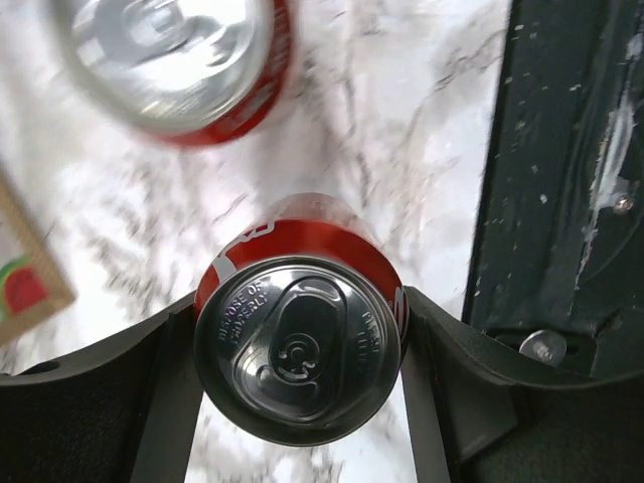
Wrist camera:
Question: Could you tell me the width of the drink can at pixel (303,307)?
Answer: approx. 63 mm

